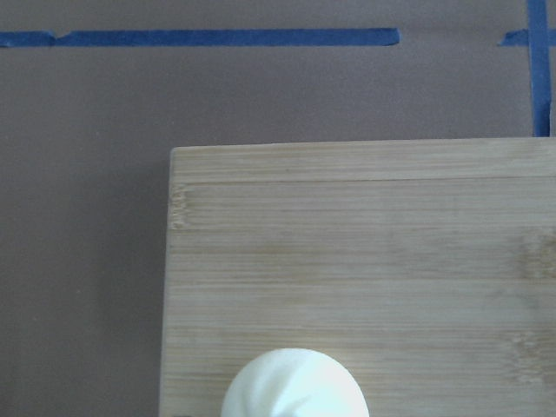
<question>For the log: distance between the spot at column 422, row 162 and the spot at column 364, row 210 (mm)?</question>
<answer>36</answer>
<question>Estimate how far the spot at column 81, row 266 lies from the spot at column 462, row 100 in the physical scene. (Unit: mm)</question>
<answer>219</answer>
<question>What is the direct line distance between the spot at column 409, row 359 and the spot at column 394, row 215 (mm)?</question>
<answer>64</answer>
<question>Range to the spot at column 462, row 100 (mm)?</question>
<answer>210</answer>
<question>Please identify which of the spot at column 409, row 359 and the spot at column 81, row 266 is nearest the camera.</question>
<answer>spot at column 409, row 359</answer>
<question>does the spot at column 364, row 210 exceed 80 millimeters in distance from the camera</question>
<answer>yes</answer>
